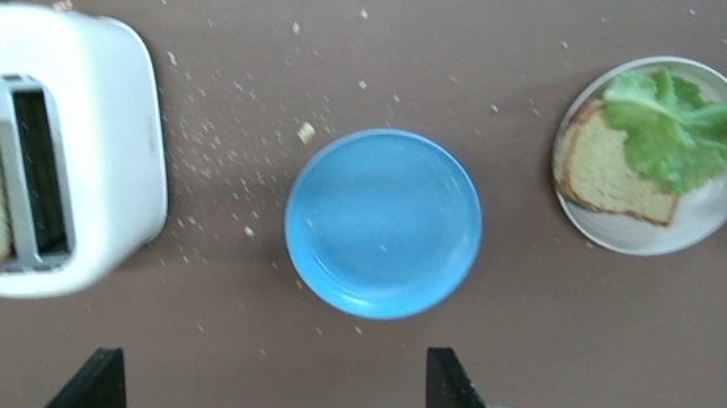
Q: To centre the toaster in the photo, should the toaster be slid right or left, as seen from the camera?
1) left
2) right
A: 2
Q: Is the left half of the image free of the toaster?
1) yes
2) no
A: 2
